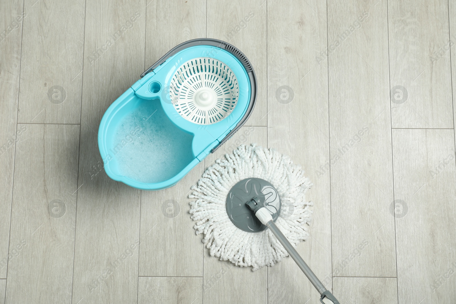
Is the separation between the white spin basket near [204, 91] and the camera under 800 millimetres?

no

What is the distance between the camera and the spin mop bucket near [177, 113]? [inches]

The spin mop bucket near [177, 113] sits about 45.4 inches away.

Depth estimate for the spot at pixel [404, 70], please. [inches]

Depth: 53.0 inches.

